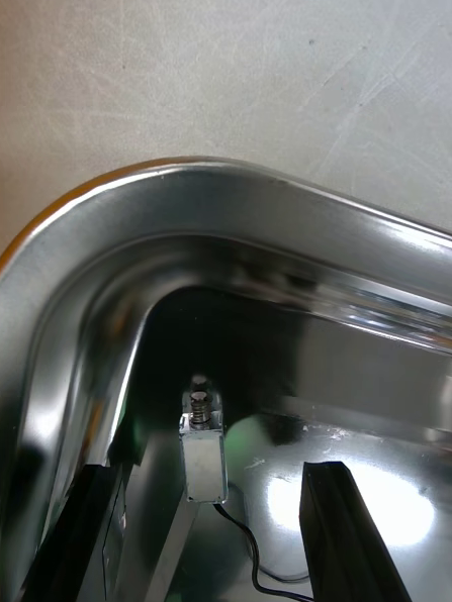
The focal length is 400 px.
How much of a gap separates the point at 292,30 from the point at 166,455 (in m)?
0.109

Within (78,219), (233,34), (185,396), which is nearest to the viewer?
(78,219)

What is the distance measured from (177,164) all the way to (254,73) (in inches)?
1.59

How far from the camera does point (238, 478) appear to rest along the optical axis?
0.384ft

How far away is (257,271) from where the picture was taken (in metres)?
0.093

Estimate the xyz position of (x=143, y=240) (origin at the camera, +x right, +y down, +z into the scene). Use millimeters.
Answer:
(-14, -10, 65)

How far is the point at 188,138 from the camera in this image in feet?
0.288

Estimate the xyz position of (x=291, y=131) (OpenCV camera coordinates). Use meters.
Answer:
(0.015, -0.039, 0.090)

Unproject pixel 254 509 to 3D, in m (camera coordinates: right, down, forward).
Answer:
(0.009, 0.063, 0.121)

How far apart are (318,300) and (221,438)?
1.67 inches

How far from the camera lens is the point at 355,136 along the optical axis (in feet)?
0.300

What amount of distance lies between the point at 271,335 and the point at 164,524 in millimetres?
67

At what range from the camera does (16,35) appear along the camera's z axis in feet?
0.256

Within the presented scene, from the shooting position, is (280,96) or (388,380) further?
(388,380)

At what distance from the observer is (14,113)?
0.083 meters

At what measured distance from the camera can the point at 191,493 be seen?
0.339ft

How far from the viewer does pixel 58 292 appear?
0.212ft

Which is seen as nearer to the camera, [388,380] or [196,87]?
[196,87]

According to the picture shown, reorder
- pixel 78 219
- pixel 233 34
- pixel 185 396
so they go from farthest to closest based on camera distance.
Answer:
pixel 185 396 > pixel 233 34 > pixel 78 219

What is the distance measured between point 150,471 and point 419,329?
0.273 ft

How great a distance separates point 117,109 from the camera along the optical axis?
0.277ft

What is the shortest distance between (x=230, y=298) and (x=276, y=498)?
0.066m
